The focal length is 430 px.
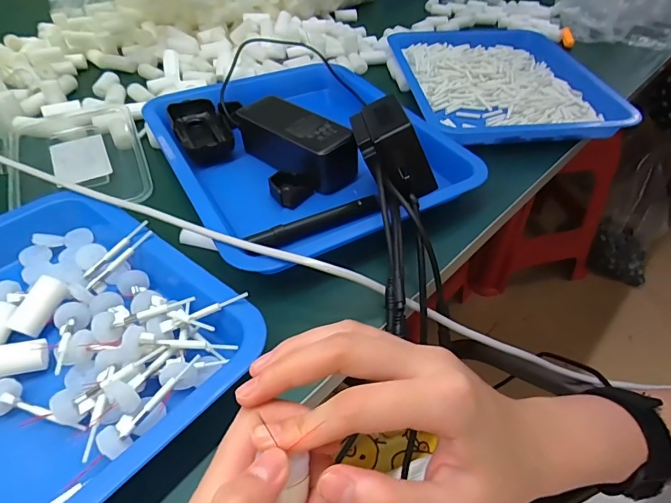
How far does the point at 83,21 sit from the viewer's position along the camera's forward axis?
2.325ft

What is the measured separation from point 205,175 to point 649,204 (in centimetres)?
134.4

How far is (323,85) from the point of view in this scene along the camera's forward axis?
23.11 inches

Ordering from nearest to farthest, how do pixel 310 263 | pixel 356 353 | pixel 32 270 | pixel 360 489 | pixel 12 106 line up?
1. pixel 360 489
2. pixel 356 353
3. pixel 310 263
4. pixel 32 270
5. pixel 12 106

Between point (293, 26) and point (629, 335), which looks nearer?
point (293, 26)

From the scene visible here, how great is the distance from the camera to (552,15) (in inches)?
31.49

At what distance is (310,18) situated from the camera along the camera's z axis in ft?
2.41

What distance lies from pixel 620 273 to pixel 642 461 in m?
1.29

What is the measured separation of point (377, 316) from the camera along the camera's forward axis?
1.032ft

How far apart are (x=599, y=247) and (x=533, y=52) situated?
860 millimetres

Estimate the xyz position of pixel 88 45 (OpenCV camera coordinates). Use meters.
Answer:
(-0.362, -0.305, 0.672)

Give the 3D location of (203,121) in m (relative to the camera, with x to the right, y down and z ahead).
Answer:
(-0.155, -0.155, 0.527)

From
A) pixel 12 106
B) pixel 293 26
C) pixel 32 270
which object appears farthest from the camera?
pixel 293 26

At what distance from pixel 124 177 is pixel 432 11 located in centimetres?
67.4

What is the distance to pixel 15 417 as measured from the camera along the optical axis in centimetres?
27.6

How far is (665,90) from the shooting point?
4.039 feet

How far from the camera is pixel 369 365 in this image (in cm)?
18.2

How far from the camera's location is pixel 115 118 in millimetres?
523

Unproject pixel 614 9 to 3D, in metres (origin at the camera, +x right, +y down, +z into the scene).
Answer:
(0.500, -0.434, 0.720)

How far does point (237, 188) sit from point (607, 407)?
0.37 metres

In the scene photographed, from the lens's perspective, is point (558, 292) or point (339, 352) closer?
point (339, 352)

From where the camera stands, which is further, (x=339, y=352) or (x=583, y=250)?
(x=583, y=250)

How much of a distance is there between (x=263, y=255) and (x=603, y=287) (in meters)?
1.30
